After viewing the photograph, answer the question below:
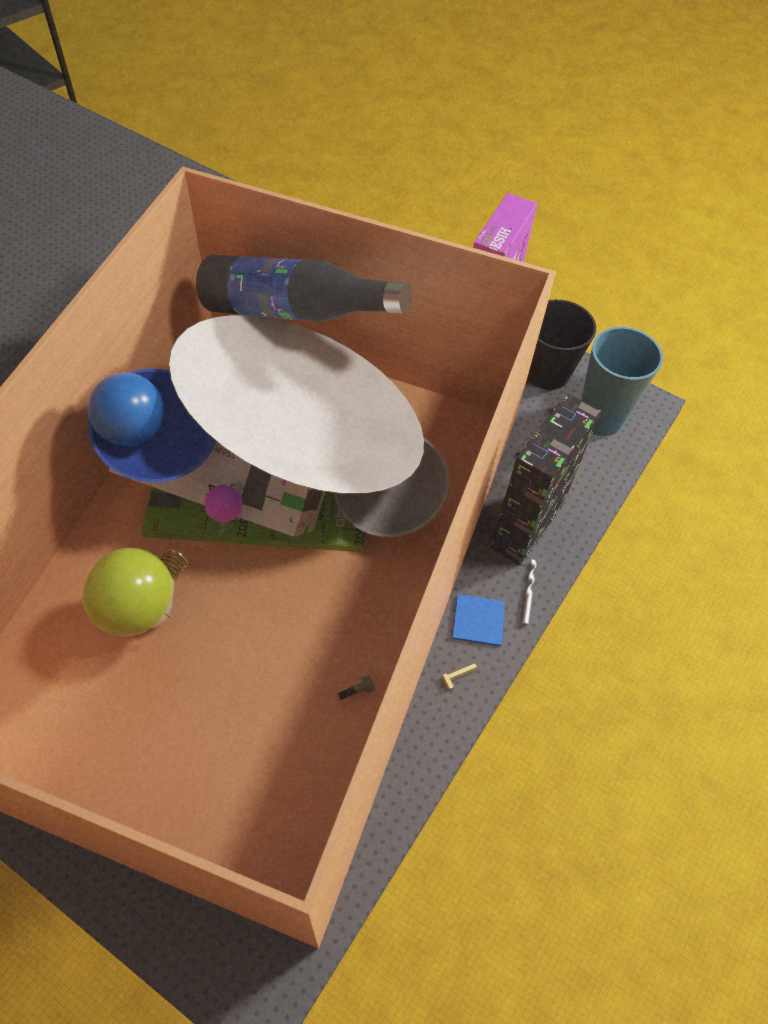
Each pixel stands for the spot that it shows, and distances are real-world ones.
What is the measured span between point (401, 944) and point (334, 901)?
2.483ft

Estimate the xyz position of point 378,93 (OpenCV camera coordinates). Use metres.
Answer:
(-0.017, -1.290, 2.586)

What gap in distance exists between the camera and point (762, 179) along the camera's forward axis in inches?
95.72

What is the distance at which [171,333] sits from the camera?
0.952 metres

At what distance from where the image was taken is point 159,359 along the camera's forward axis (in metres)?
0.945

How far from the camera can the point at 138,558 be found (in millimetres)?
730

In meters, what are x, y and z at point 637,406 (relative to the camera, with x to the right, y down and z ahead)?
(0.304, -0.127, 1.007)

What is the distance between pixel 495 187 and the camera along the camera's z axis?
7.755 ft

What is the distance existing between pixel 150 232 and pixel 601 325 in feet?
4.866

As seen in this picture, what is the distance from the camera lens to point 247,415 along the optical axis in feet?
2.632

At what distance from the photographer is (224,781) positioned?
75.0 cm

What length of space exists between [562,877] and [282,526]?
92.9cm

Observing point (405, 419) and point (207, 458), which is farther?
point (405, 419)

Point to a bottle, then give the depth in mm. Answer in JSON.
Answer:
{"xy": [293, 289], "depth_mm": 829}

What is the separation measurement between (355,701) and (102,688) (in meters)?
0.239

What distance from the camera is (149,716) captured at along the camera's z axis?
0.779 metres

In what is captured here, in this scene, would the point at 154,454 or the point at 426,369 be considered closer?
the point at 154,454

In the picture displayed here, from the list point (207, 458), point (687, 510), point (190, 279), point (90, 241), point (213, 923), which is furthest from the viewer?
point (687, 510)
